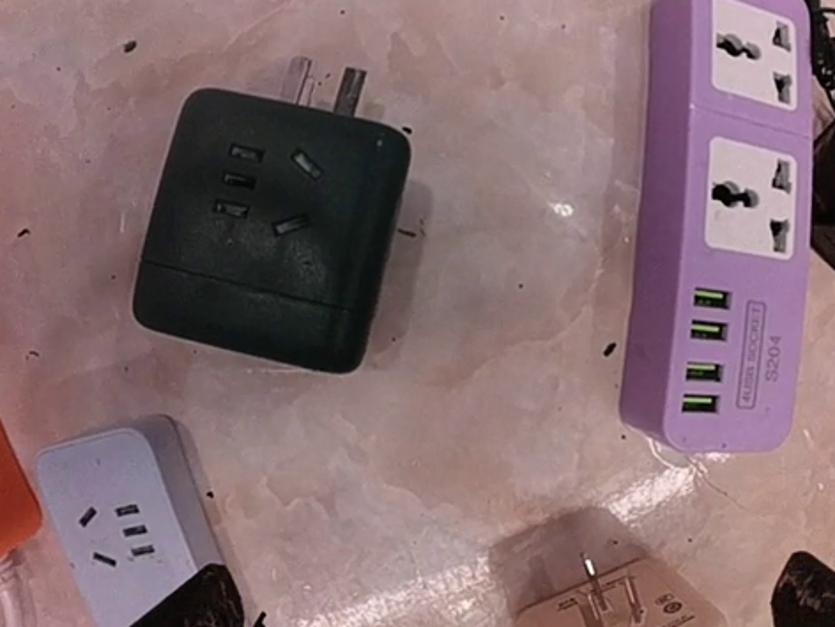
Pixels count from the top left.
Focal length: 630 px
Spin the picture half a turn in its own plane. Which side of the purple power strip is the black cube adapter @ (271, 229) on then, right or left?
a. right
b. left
a
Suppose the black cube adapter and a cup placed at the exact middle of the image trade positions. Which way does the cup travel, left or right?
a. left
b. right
a
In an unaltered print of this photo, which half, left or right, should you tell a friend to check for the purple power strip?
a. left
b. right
b
